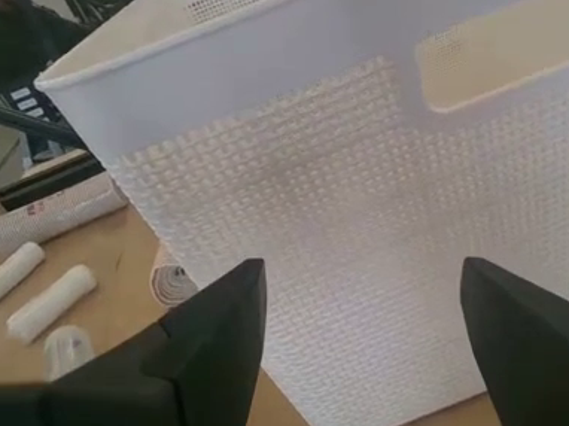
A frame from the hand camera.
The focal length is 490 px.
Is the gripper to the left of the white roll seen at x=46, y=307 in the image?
no

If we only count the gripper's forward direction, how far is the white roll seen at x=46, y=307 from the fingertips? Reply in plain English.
Along the gripper's pointing direction, the white roll seen at x=46, y=307 lies ahead of the fingertips by 265 millimeters.

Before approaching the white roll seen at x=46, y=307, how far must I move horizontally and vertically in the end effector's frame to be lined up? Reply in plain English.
The sideways and vertical offset from the gripper's axis to the white roll seen at x=46, y=307 is 257 millimeters to the left and 178 millimeters down.

